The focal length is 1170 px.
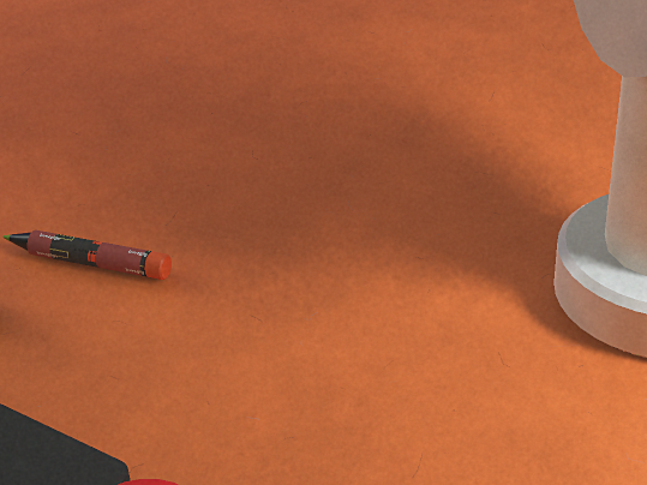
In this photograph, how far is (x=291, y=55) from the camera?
90.7 centimetres

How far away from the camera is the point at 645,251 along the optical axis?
0.60 metres

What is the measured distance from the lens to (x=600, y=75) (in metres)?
0.86

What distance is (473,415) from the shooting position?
1.898 ft

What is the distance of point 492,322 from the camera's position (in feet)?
2.09

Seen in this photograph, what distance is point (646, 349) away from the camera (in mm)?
600

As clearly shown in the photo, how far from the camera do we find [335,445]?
1.855 ft

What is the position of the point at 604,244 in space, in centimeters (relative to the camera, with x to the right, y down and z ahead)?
(14.8, 0.1, 63.0)

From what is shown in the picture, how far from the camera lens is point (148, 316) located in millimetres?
653

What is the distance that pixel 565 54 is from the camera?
88.5 centimetres
